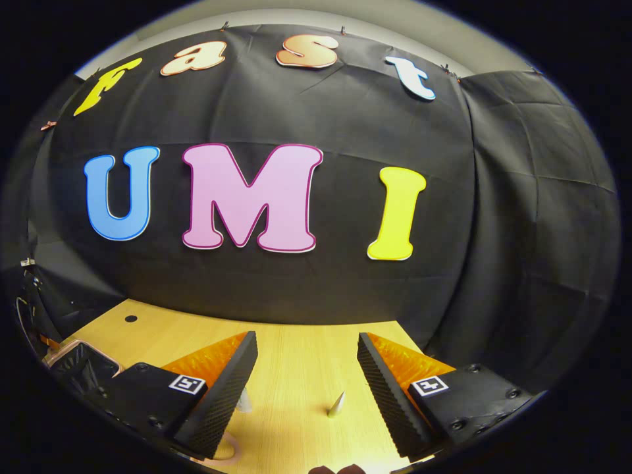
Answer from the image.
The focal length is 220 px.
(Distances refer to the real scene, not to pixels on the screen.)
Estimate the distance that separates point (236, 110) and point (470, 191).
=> 837 mm
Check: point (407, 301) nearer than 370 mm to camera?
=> no
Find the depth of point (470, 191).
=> 618 mm
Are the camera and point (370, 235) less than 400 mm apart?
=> no
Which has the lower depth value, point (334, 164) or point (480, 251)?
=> point (334, 164)
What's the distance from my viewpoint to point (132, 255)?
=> 490 mm
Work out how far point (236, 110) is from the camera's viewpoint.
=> 449 mm
